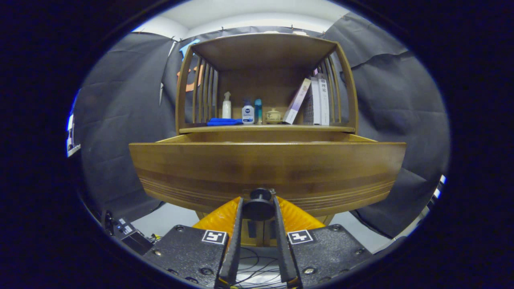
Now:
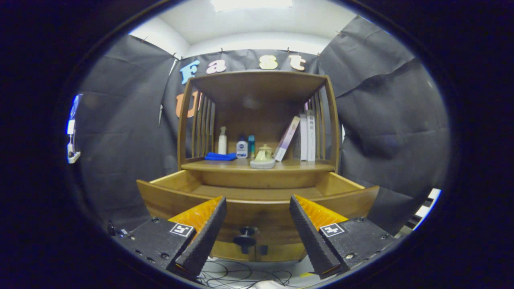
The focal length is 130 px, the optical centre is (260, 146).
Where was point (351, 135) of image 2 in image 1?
[361, 107]
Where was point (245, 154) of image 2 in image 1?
[251, 119]
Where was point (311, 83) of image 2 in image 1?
[321, 47]
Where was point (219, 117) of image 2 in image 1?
[223, 86]
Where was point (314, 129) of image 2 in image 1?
[327, 92]
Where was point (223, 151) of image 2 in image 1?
[227, 116]
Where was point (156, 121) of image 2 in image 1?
[156, 100]
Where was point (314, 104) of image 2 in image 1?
[325, 69]
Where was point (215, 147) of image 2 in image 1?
[219, 114]
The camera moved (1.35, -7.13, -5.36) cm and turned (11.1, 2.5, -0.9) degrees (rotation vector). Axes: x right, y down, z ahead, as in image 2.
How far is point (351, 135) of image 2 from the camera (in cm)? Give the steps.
Same point in image 1: (361, 107)
Lens distortion: too large to triangulate
Depth ~ 84.6 cm
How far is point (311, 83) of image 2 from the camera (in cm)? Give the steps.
Same point in image 1: (321, 47)
Lens distortion: too large to triangulate
Depth ~ 43.6 cm
